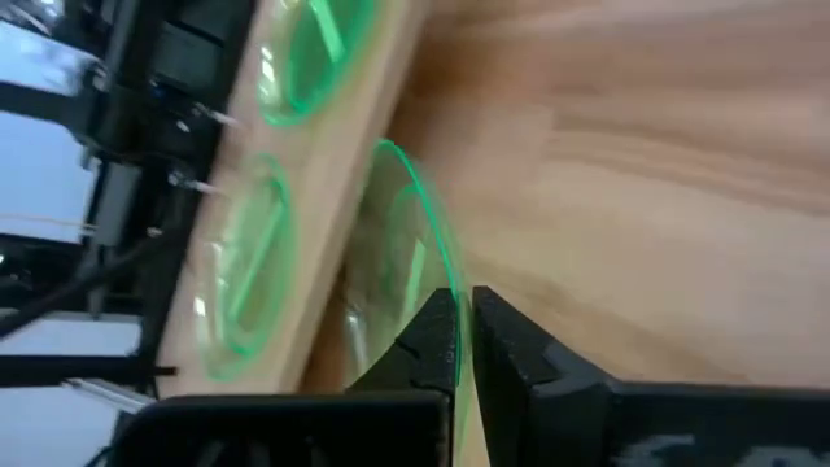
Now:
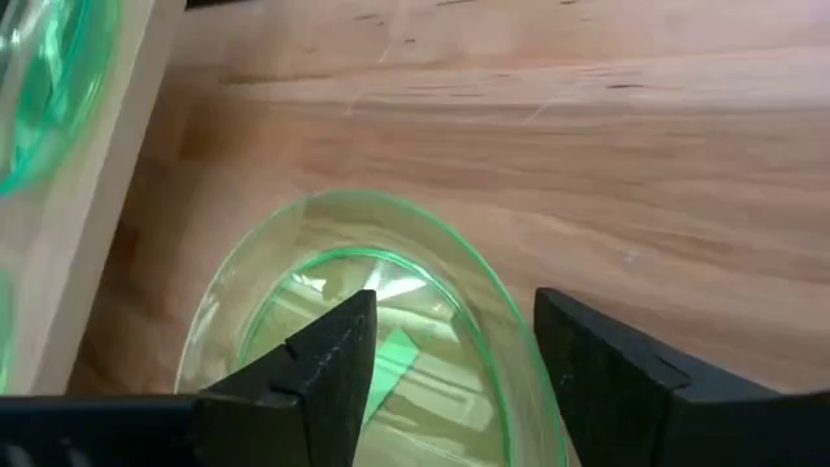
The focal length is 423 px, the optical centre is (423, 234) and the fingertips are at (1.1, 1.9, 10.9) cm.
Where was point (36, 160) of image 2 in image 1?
[315, 95]
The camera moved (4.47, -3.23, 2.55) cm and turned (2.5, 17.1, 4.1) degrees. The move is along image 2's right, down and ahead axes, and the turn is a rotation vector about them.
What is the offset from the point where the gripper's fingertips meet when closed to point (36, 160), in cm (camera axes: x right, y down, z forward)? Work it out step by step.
Same point in image 1: (315, 95)
Lens distortion: small
With the camera's turn undone = (315, 95) rotated by (-2.5, -17.1, -4.1) degrees = (156, 112)
Shift in x = 156 - 36 = 120 px
Pixels from centre = 156 - 423 = -267 px
Depth = (focal length * move right - pixels from centre * move ahead) / shift = (423 * 4.47 - (-267) * 2.55) / 120 = (1890.81 - (-680.85)) / 120 = 2571.66 / 120 = 21.4 cm
Right of the camera ~ -19.9 cm
Down from the camera ~ -3.8 cm
Offset = (right, down, depth) - fingertips = (-19.9, -3.8, 21.4) - (1.1, 1.9, 10.9) = (-21.0, -5.7, 10.5) cm
Would closing now pinch that exact spot? no
